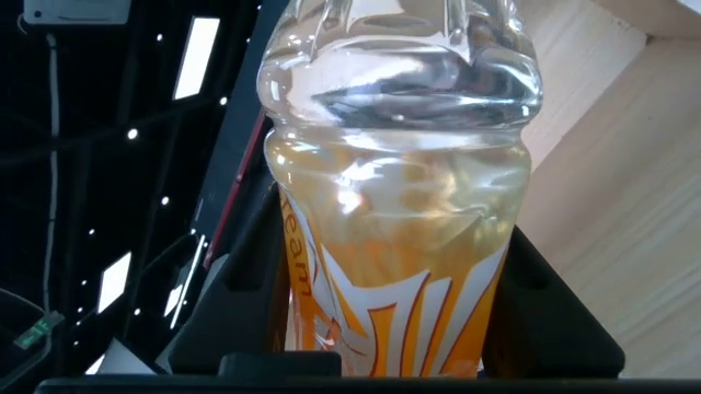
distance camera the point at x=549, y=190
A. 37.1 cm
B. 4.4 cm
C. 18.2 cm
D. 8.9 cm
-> A
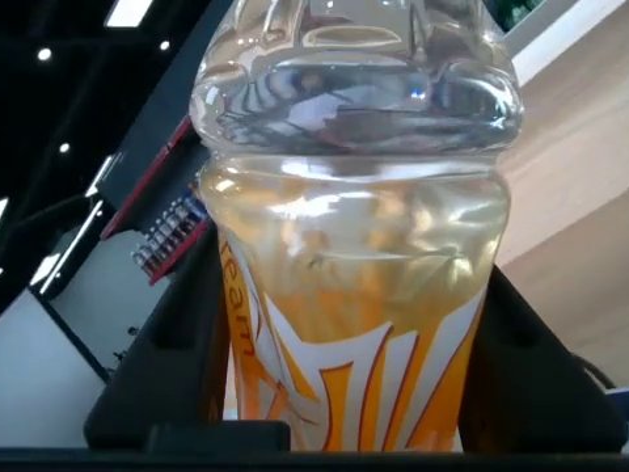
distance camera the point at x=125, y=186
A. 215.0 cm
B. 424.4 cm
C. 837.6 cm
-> A
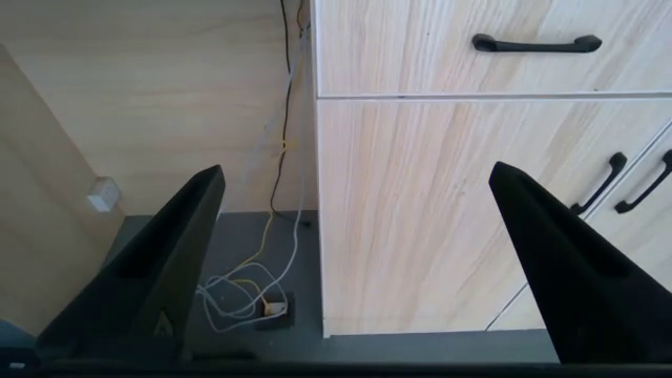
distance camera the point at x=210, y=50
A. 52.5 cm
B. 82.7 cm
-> B
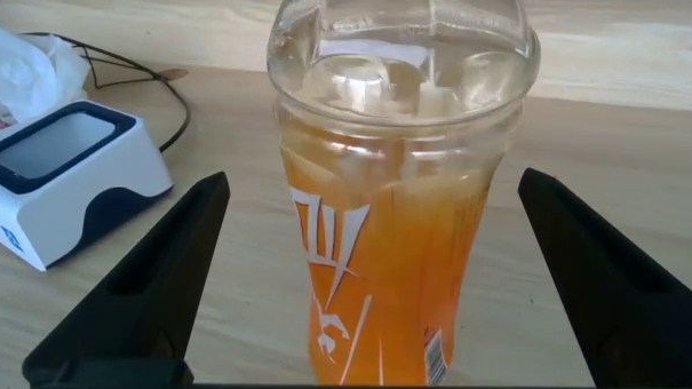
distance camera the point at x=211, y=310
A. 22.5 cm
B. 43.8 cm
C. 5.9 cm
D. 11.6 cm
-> A
